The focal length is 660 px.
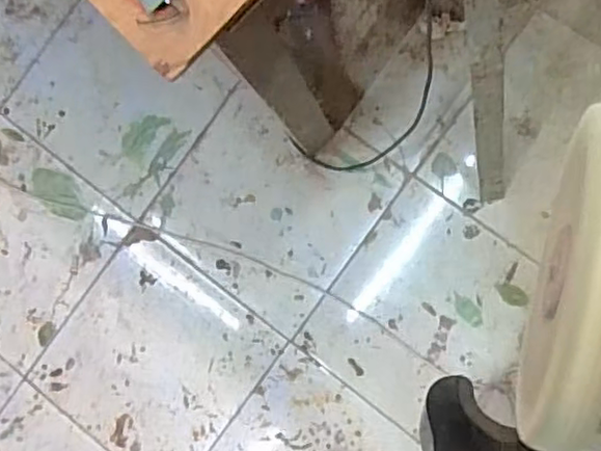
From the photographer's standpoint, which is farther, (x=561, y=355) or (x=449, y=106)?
(x=449, y=106)

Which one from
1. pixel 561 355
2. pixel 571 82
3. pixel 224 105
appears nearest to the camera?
pixel 561 355

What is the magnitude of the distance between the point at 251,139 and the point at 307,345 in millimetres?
417

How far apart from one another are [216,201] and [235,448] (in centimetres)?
48.3

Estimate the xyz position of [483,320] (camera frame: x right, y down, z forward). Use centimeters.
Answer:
(34.0, 17.7, 121.1)

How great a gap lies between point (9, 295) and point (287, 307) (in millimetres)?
582

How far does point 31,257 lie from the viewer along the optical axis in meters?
1.396

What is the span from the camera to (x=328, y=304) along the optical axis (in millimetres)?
1279

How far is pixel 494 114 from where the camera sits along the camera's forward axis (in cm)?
94.4

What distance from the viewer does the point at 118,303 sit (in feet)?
4.462

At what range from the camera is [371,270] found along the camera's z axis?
1270 millimetres

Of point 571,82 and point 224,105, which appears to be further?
point 224,105

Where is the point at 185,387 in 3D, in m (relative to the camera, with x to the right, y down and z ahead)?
(-0.223, 0.318, 1.319)

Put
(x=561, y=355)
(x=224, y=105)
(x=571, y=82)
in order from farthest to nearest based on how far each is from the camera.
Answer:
1. (x=224, y=105)
2. (x=571, y=82)
3. (x=561, y=355)

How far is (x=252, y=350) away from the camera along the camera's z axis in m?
1.296

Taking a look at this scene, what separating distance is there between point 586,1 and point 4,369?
135.8 cm

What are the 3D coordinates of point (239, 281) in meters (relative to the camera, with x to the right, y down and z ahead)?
(-0.118, 0.110, 1.314)

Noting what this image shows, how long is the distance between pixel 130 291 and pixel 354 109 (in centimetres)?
57.7

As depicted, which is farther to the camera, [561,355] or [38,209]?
[38,209]

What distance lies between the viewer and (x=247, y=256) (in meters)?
1.318

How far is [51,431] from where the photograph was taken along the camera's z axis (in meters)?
1.365

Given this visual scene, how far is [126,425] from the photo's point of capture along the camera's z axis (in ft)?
4.363

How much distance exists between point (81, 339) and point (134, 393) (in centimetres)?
15.5
